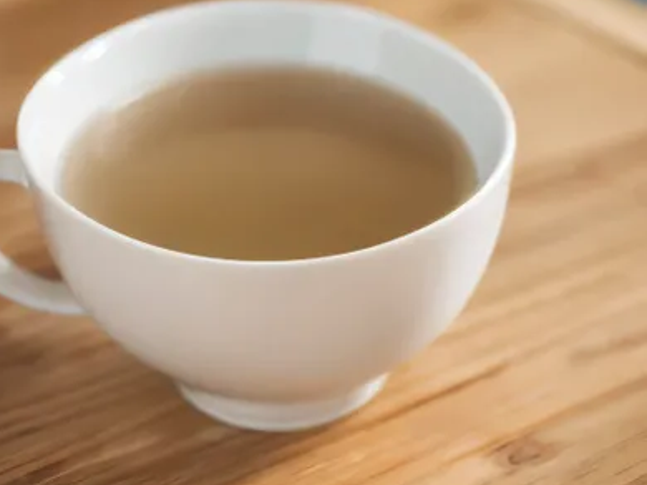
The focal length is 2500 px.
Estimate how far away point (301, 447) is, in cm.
48.7
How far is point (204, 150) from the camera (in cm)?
51.8
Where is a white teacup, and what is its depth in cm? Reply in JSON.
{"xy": [234, 303], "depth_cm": 45.4}
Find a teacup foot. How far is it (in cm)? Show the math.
Location: (281, 411)
Edges: (193, 406), (380, 389)
Apparent span = √((380 − 193)² + (406 − 389)²) = 188 px
Actual span ≈ 3.7 cm
Depth = focal length × actual span ÷ apparent span = 2500 × 3.7 ÷ 188 = 49.2 cm
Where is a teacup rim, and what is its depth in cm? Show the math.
Location: (251, 5)
Edges: (17, 120), (515, 130)
Apparent span = √((515 − 17)² + (130 − 120)²) = 498 px
Actual span ≈ 10.4 cm
Depth = focal length × actual span ÷ apparent span = 2500 × 10.4 ÷ 498 = 52.2 cm
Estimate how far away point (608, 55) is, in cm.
62.2
